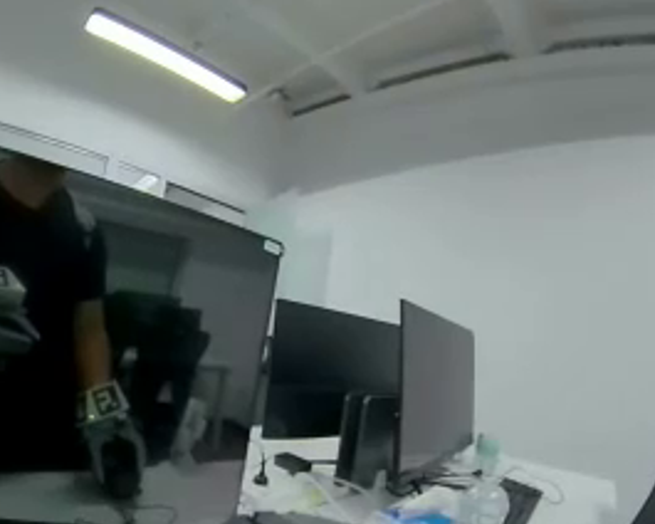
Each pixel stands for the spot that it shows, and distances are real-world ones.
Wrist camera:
1. Length of the straight line joining point column 161, row 203 and point column 325, row 1? Tell me briefly.
Looks like 2.86 m.
2. Farther one, point column 325, row 1 or point column 161, row 203? Answer in a sentence.
That would be point column 325, row 1.
3. How far away does point column 342, row 114 sit from the point where this was shot? Tell me briefly.
Depth: 3.47 m.
4. What's the distance to point column 391, row 53 from the camera position? Answer in a sentence.
That's 3.00 m.
